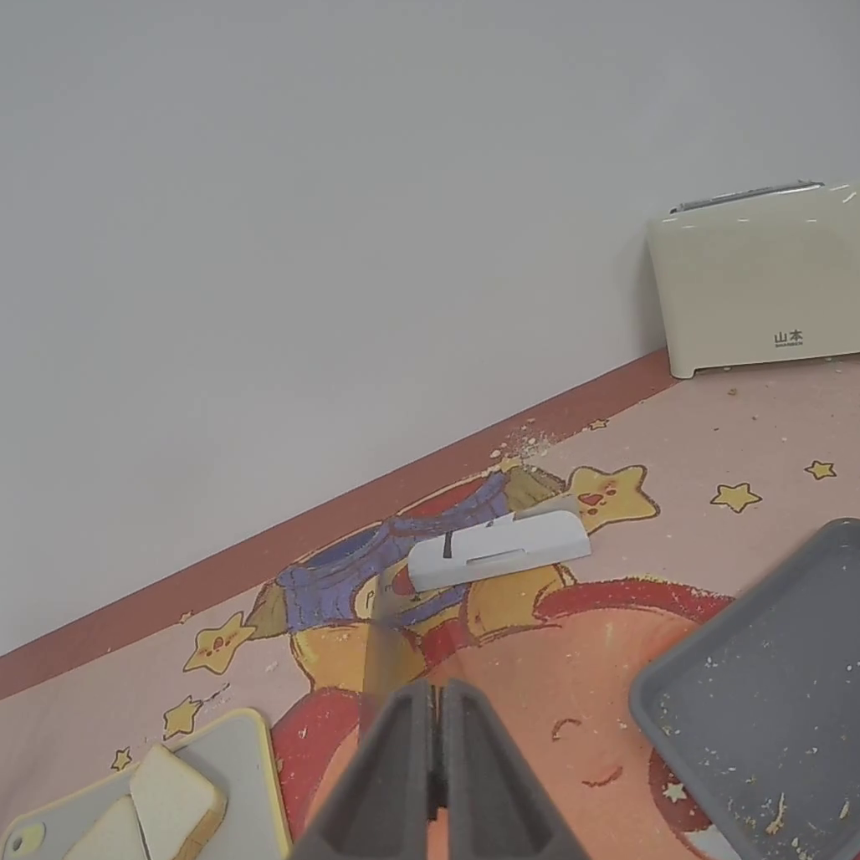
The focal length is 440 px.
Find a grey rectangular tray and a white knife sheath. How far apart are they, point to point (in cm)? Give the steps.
Grey rectangular tray: pixel (816, 702), depth: about 11.6 cm
White knife sheath: pixel (499, 549), depth: about 26.1 cm
Gap in the image plane: about 10.8 cm
Depth gap = 26.1 - 11.6 = 14.5 cm
Straight-line distance = sqrt(gap in the image plane^2 + depth gap^2) = sqrt(10.8^2 + 14.5^2) = 18.1 cm
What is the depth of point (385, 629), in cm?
25.7
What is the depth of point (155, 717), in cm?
24.9
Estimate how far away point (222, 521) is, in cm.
43.1
